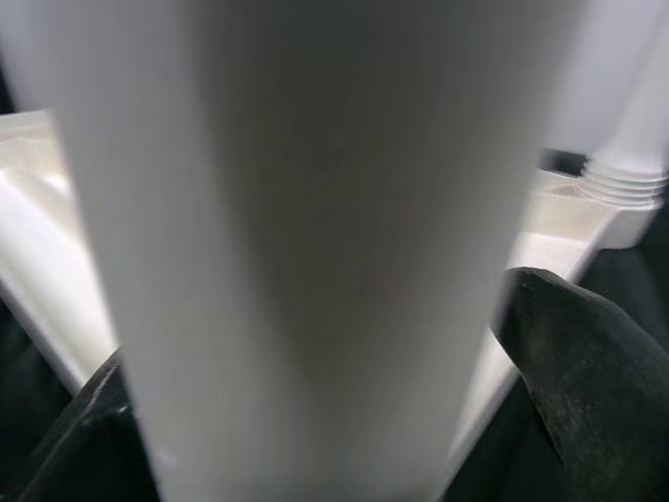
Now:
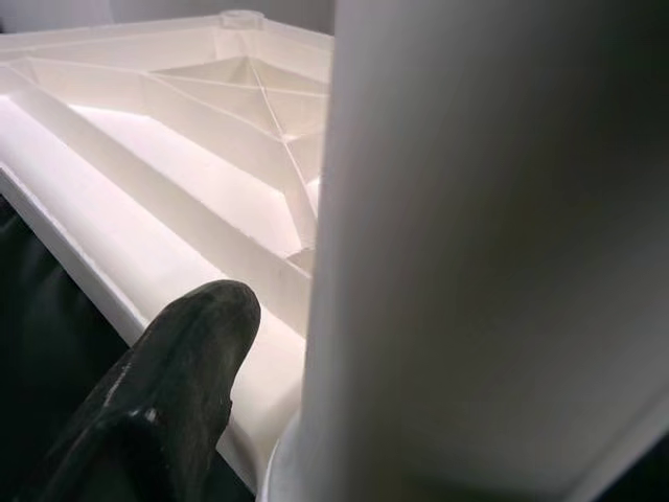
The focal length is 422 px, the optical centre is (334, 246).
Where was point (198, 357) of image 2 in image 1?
on the gripper
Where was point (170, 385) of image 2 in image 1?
on the gripper
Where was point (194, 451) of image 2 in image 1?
on the gripper
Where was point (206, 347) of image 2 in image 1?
on the gripper
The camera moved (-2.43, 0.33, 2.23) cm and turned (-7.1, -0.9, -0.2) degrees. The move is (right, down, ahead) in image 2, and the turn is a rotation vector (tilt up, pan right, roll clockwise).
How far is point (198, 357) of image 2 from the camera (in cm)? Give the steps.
In image 1: it moves with the camera, so can't triangulate
Depth ≈ 6.7 cm
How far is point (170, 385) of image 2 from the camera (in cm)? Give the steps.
In image 1: it moves with the camera, so can't triangulate
Depth ≈ 6.0 cm
